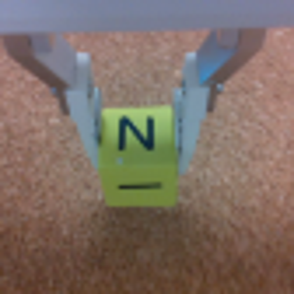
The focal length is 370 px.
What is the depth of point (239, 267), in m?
0.206
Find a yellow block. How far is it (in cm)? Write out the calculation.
Pixel: (138, 159)
Opposite edges: (99, 155), (176, 155)
Span in pixels = 176 − 99 = 77 px
Physical span ≈ 3.5 cm
Distance from the camera = focal length × physical span ÷ span in pixels = 370 × 3.5 ÷ 77 = 16.8 cm
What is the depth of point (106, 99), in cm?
27.2
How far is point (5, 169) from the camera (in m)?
0.237
